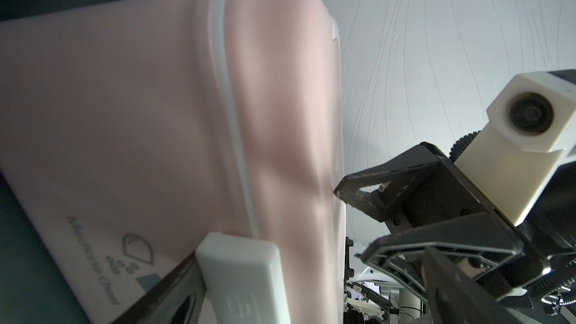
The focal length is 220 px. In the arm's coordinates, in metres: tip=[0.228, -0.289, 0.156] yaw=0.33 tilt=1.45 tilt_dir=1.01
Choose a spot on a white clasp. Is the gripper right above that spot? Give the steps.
White clasp: pixel (247, 273)
Going straight down, the gripper lands at: (146, 254)
Error right in the picture ≈ -0.015 m, after correcting for the viewing angle (in raw pixels, the point is right of the landing spot)
Error up in the picture ≈ 0.000 m
Picture right, in the arm's axes = (cos(yaw), sin(yaw)) = (cos(0.33), sin(0.33)) = (0.946, 0.324)
Picture up, in the arm's axes = (-sin(yaw), cos(yaw)) = (-0.324, 0.946)
Move = error right × picture right + error up × picture up = -0.015 × (0.946, 0.324) + 0.000 × (-0.324, 0.946) = (-0.014, -0.005) m
New position = tip + move = (0.228, -0.289) + (-0.014, -0.005) = (0.214, -0.294) m
Distance to move = √((-0.014)² + (-0.005)²) = 0.015 m
Lined up (within 0.02 m)? 0.015 < 0.02, so yes
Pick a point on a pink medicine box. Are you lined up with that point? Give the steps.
Pink medicine box: pixel (137, 98)
Going straight down, the gripper lands at: (146, 254)
Error right in the picture ≈ -0.041 m
Error up in the picture ≈ 0.057 m
Picture right, in the arm's axes = (cos(yaw), sin(yaw)) = (cos(0.33), sin(0.33)) = (0.946, 0.324)
Picture up, in the arm's axes = (-sin(yaw), cos(yaw)) = (-0.324, 0.946)
Move = error right × picture right + error up × picture up = -0.041 × (0.946, 0.324) + 0.057 × (-0.324, 0.946) = (-0.057, 0.041) m
New position = tip + move = (0.228, -0.289) + (-0.057, 0.041) = (0.171, -0.248) m
Distance to move = √((-0.057)² + 0.041²) = 0.070 m
Lined up (within 0.02 m)? 0.070 ≥ 0.02, so no
